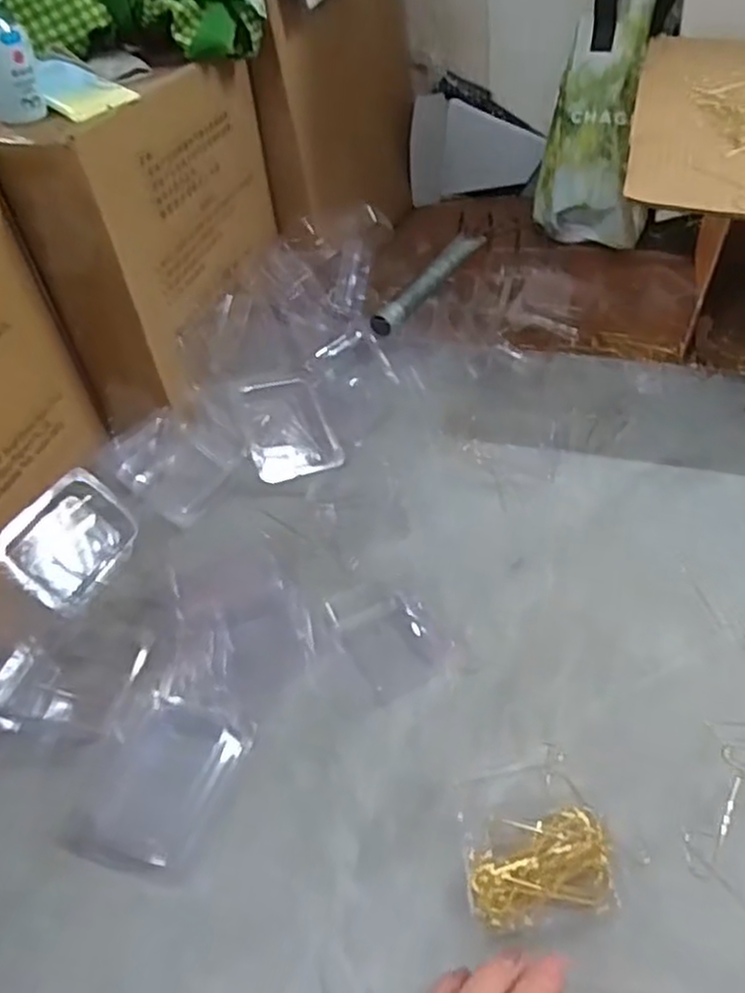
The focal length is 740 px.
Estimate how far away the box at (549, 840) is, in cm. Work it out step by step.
Edge pixels: (533, 765), (533, 926)
True size ≈ 8.2 cm
Apparent size = 926 - 765 = 161 px
Distance from the camera = focal length * true size / apparent size = 740 * 8.2 / 161 = 37.7 cm
